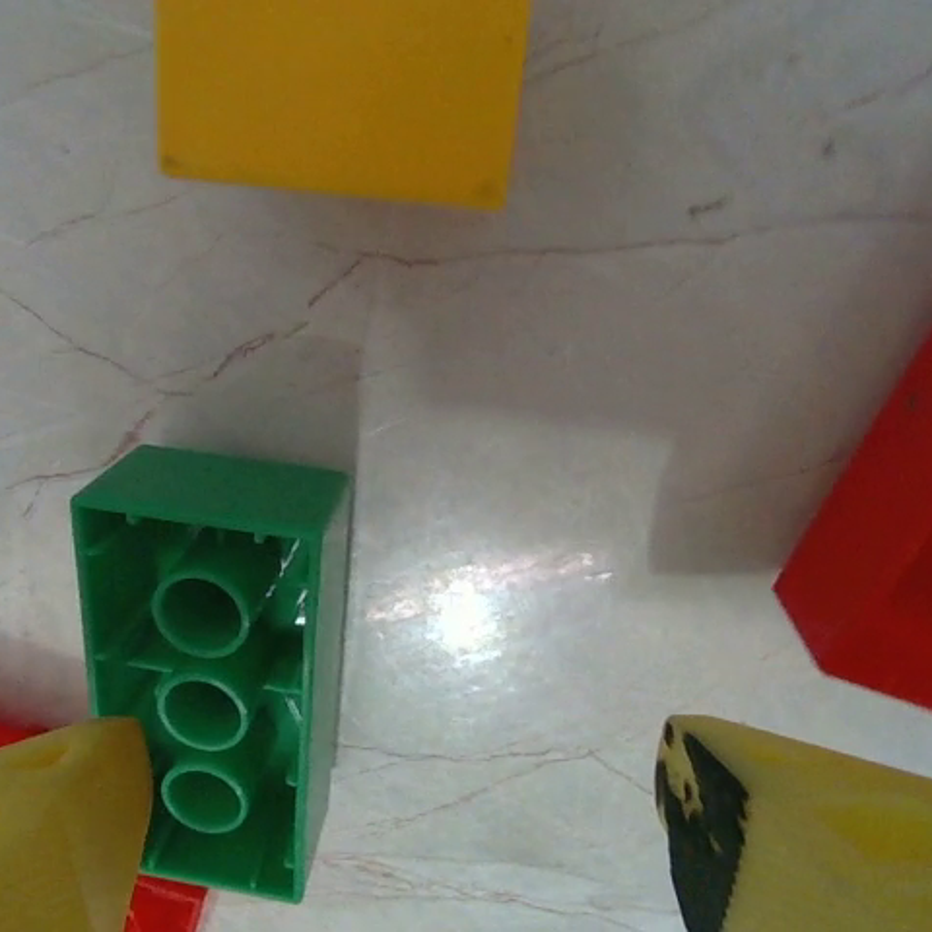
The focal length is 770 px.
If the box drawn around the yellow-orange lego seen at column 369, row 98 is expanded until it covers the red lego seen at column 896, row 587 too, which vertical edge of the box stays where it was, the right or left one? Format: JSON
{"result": "left"}

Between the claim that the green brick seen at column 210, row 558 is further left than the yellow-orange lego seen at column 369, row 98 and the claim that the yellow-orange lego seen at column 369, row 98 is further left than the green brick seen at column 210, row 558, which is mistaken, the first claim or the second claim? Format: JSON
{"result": "the second claim"}

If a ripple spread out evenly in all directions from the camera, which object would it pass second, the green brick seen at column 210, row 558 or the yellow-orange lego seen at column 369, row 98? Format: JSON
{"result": "the green brick"}

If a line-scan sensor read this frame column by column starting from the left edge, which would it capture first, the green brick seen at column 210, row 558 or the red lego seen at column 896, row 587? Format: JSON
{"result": "the green brick"}

